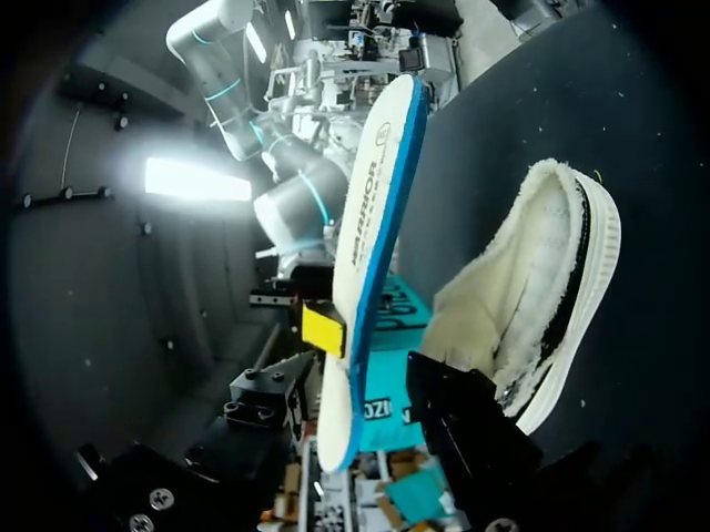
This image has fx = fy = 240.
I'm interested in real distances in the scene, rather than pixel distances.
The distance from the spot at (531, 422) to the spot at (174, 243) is 3375 millimeters.
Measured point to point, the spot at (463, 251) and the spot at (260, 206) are 321 millimeters apart.
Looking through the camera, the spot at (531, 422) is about 138 millimeters away.
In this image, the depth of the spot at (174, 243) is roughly 2285 millimeters.
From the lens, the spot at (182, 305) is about 2533 millimeters away.
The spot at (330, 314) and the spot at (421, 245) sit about 412 millimeters from each other.
